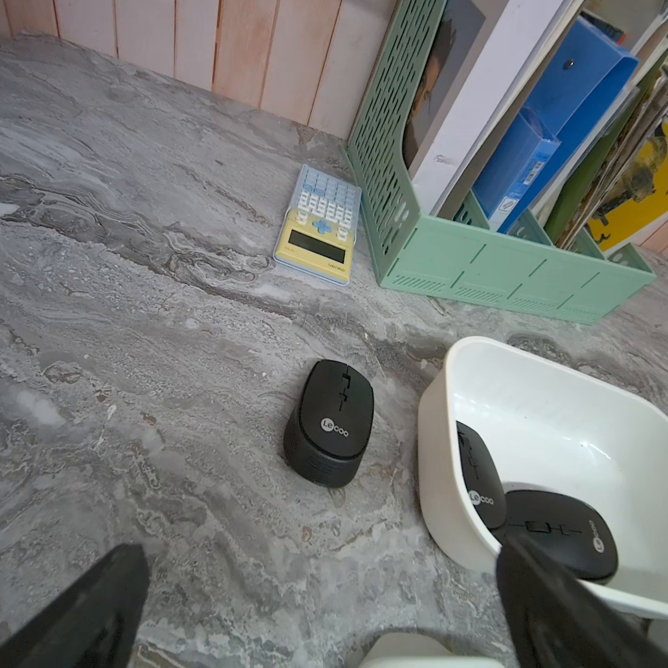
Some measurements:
From the hand's current position, the black mouse @ (477, 465) is to the right.
